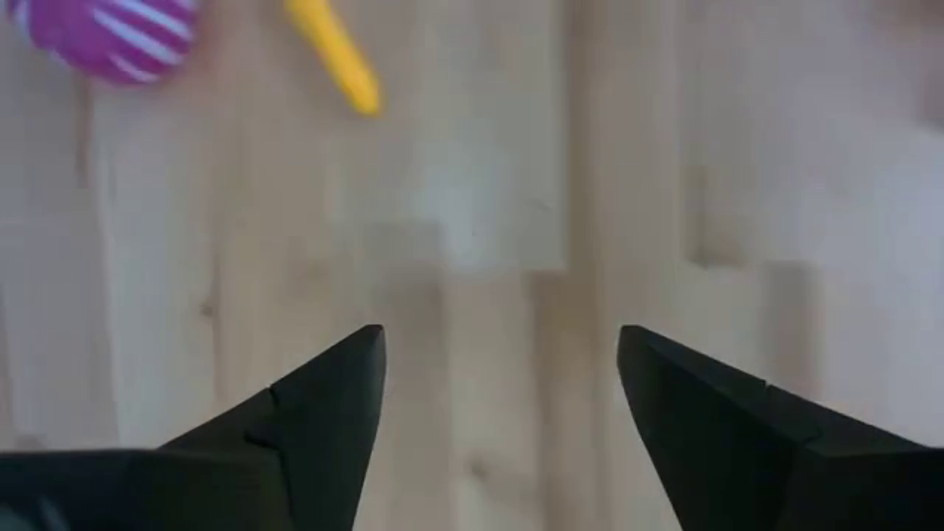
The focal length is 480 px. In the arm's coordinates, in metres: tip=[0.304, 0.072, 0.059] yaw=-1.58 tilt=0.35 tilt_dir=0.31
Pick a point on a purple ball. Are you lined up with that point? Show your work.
Purple ball: at (111, 34)
Spot straight below the gripper: (519, 312)
Error right in the picture ≈ -0.127 m
Error up in the picture ≈ 0.090 m
Picture right, in the arm's axes = (cos(yaw), sin(yaw)) = (cos(-1.58), sin(-1.58)) = (-0.009, -1.000)
Picture up, in the arm's axes = (-sin(yaw), cos(yaw)) = (1.000, -0.009)
Move = error right × picture right + error up × picture up = -0.127 × (-0.009, -1.000) + 0.090 × (1.000, -0.009) = (0.091, 0.126) m
Goal = tip + move = (0.304, 0.072) + (0.091, 0.126) = (0.395, 0.198) m
Distance to move = √(0.091² + 0.126²) = 0.155 m
Lined up (within 0.02 m)? 0.155 ≥ 0.02, so no
